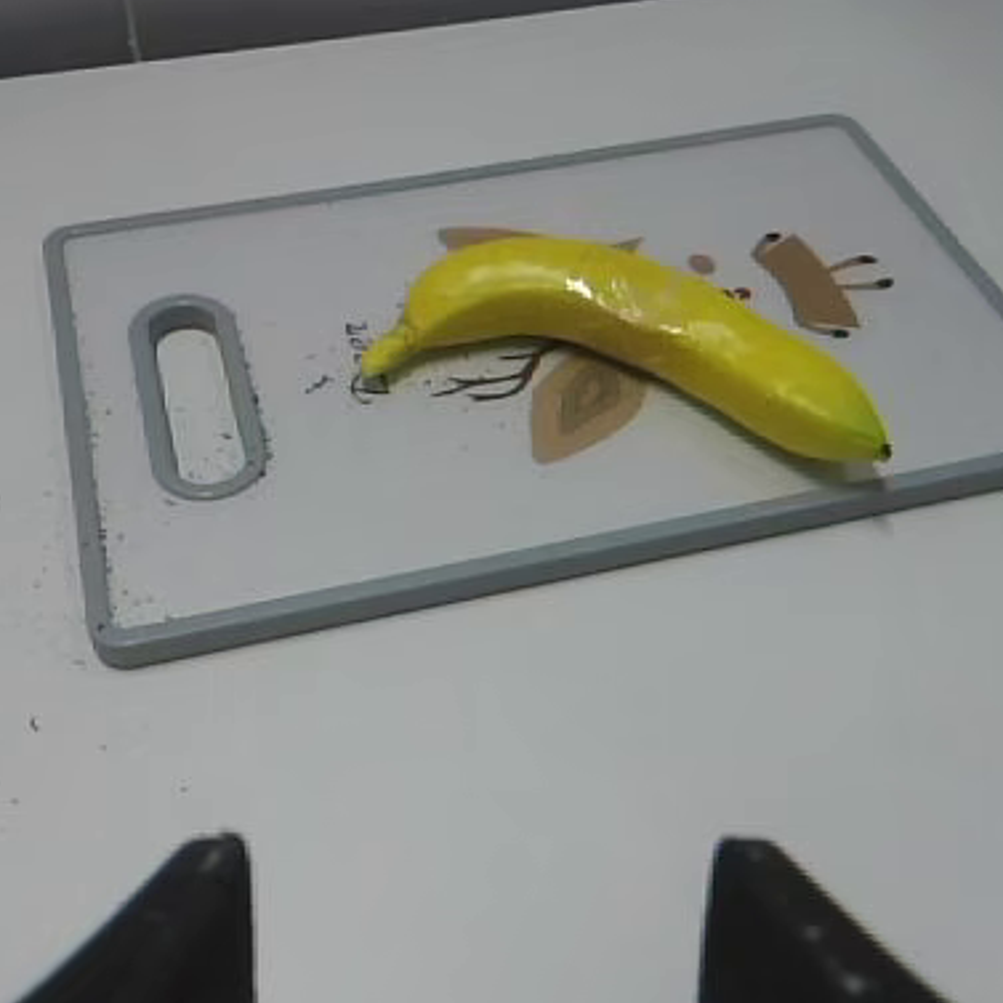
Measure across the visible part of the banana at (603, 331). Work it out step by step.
Actual span ≈ 15.6 cm
Endpoints: (407, 295), (854, 378)
Span in the image = √((854 - 407)² + (378 - 295)²) = 455 px
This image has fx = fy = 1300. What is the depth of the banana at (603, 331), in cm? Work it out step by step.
Depth = focal length · actual span / span in the image = 1300 · 15.6 / 455 = 44.6 cm
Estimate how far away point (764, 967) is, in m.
0.10
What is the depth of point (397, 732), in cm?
38.1
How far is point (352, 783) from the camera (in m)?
0.37
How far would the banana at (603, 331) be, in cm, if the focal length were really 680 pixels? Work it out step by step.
Depth = focal length · actual span / span in the image = 680 · 15.6 / 455 = 23.3 cm
